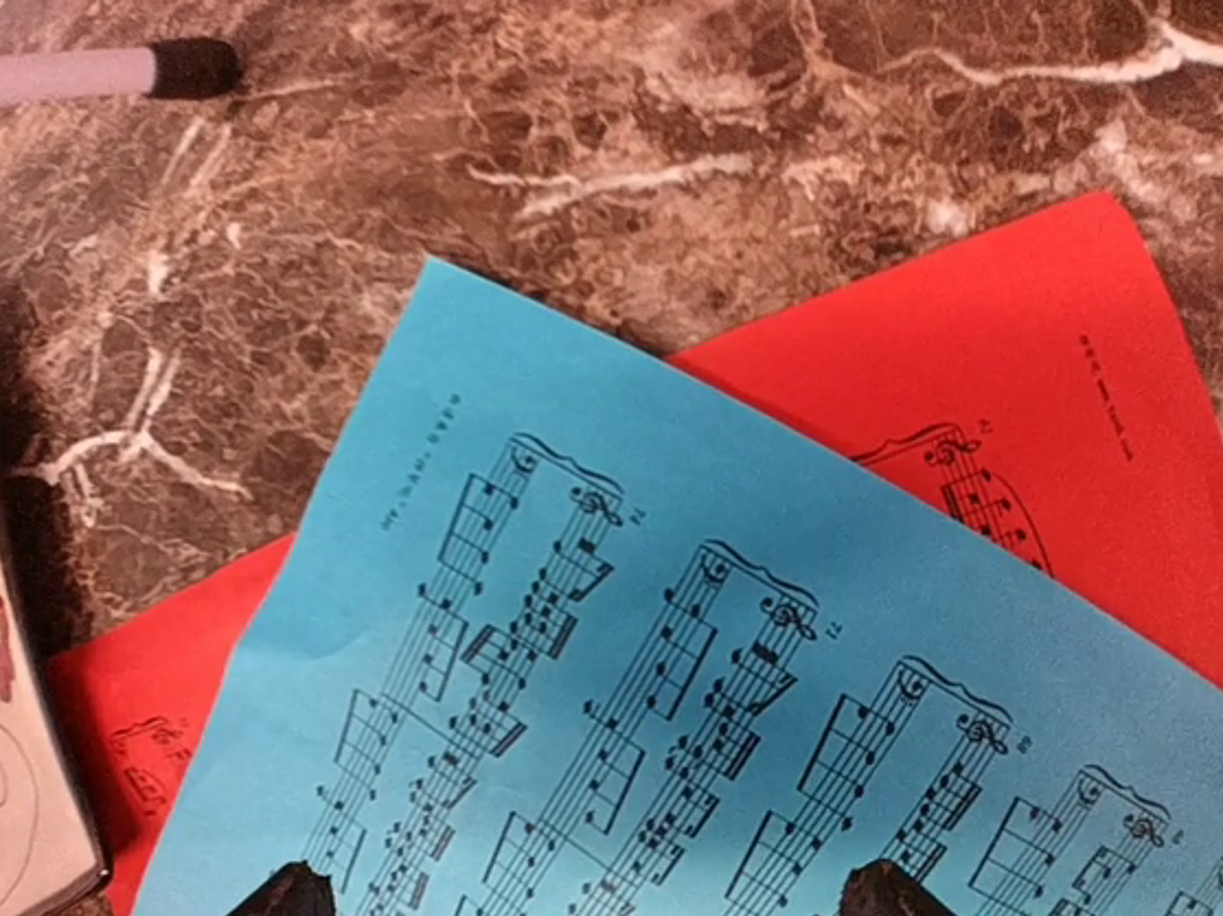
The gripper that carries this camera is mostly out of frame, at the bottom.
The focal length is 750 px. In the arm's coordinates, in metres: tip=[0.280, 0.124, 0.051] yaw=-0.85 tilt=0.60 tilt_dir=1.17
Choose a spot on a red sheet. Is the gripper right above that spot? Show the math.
Red sheet: pixel (1011, 373)
Where the gripper would land: (645, 830)
Error right in the picture ~ 0.068 m
Error up in the picture ~ 0.080 m
Picture right, in the arm's axes = (cos(yaw), sin(yaw)) = (cos(-0.85), sin(-0.85)) = (0.660, -0.751)
Picture up, in the arm's axes = (-sin(yaw), cos(yaw)) = (0.751, 0.660)
Move = error right * picture right + error up * picture up = 0.068 * (0.660, -0.751) + 0.080 * (0.751, 0.660) = (0.105, 0.002) m
Goal = tip + move = (0.280, 0.124) + (0.105, 0.002) = (0.385, 0.126) m
Distance to move = sqrt(0.105**2 + 0.002**2) = 0.105 m
Lined up (within 0.02 m)? 0.105 >= 0.02, so no
